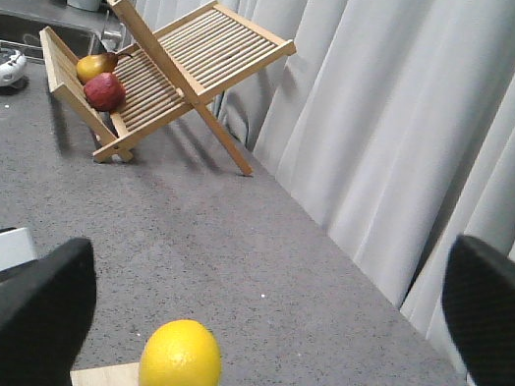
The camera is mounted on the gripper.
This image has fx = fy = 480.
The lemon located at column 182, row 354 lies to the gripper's left.
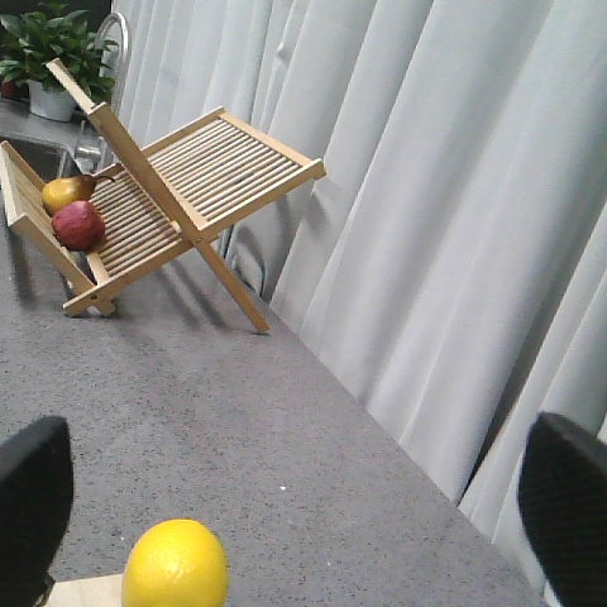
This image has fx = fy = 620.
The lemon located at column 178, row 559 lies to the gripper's left.
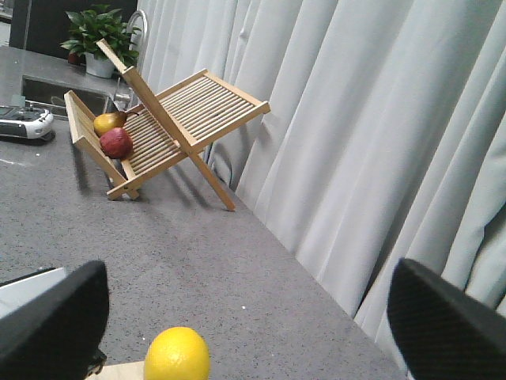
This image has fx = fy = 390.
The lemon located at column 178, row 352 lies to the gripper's left.
